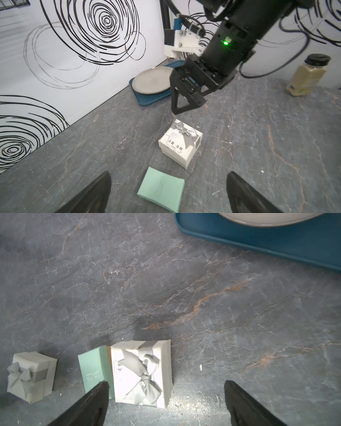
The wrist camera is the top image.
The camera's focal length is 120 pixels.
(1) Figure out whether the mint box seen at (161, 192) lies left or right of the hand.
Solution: left
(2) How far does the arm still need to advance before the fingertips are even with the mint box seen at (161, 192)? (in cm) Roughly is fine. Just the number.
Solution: 7
